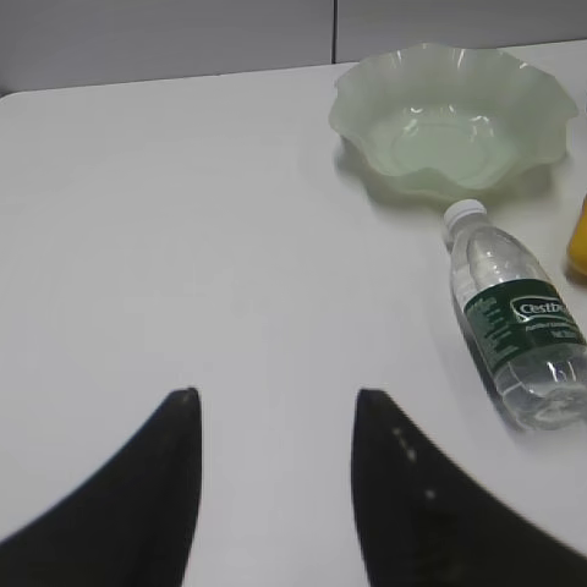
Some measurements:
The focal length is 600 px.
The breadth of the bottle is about 2.2 inches.
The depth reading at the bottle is 13.4 inches.
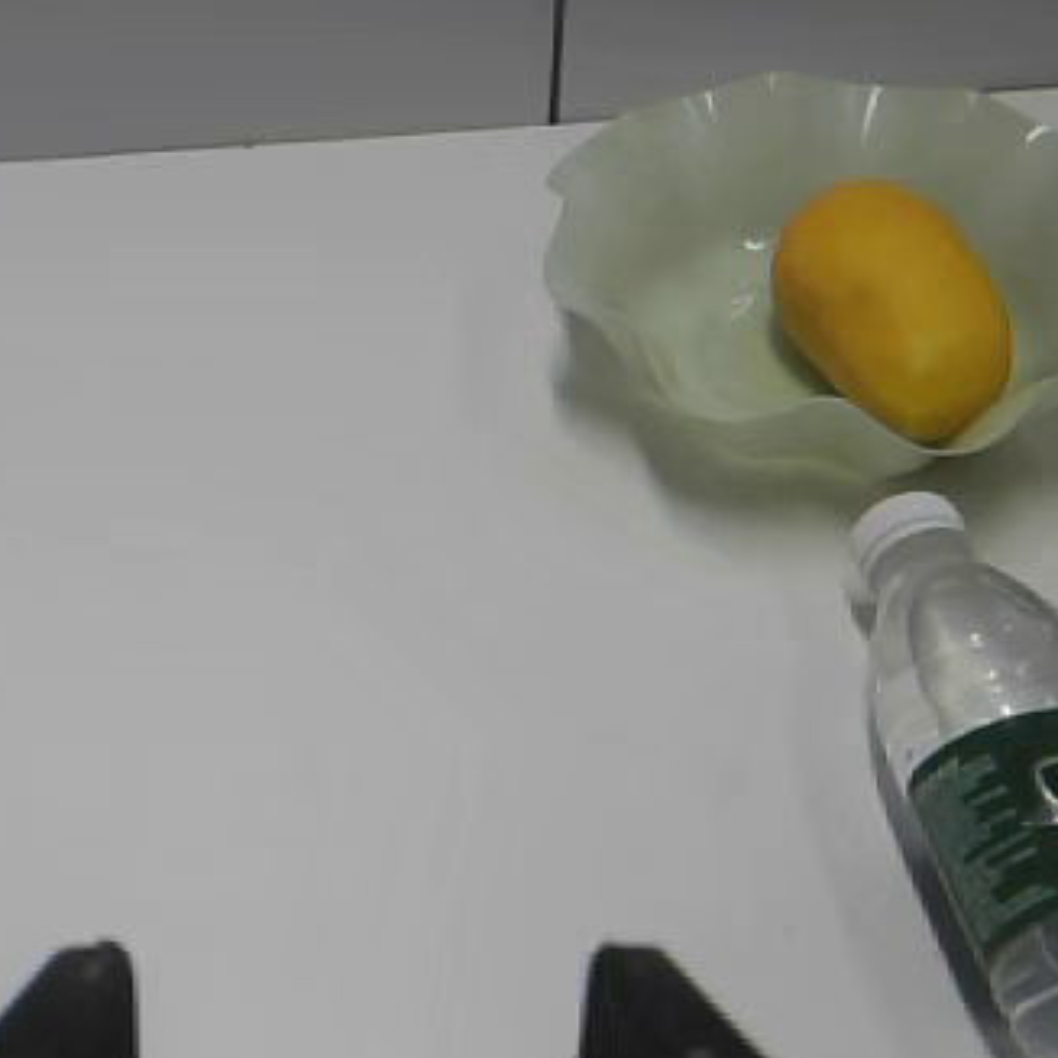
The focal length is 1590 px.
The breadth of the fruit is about 2.5 inches.
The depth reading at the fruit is 20.4 inches.
